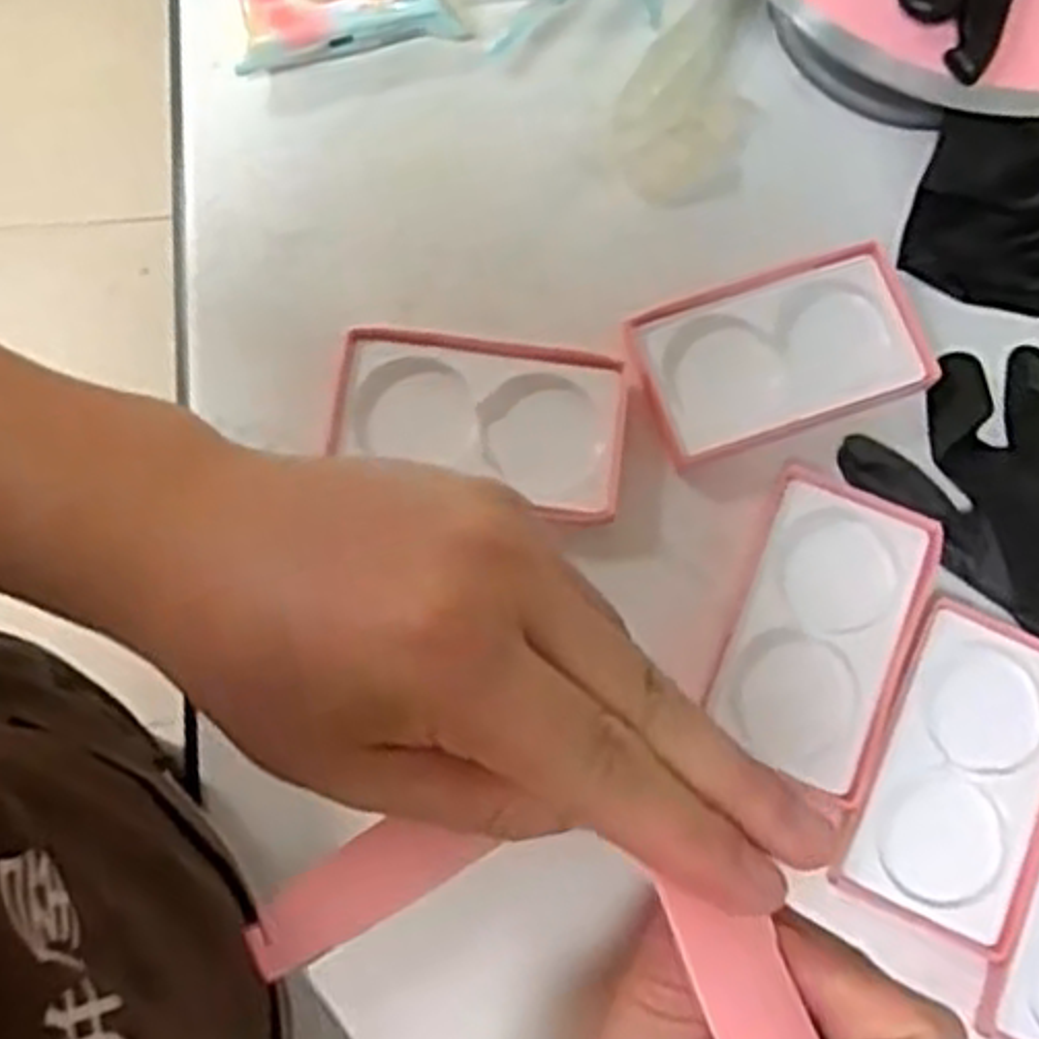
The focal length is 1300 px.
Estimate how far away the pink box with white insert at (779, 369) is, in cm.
67.6
